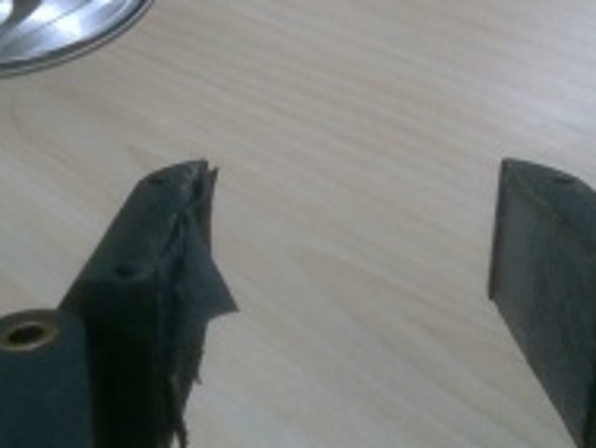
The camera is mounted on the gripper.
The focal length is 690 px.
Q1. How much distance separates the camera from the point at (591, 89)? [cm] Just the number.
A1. 29.7

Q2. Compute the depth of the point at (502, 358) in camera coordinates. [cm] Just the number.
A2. 21.6

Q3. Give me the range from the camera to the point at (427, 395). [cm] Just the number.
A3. 20.9

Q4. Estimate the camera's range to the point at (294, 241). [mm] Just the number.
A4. 247

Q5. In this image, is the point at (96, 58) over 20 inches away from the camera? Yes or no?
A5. no

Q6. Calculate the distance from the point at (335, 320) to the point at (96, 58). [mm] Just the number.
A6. 179

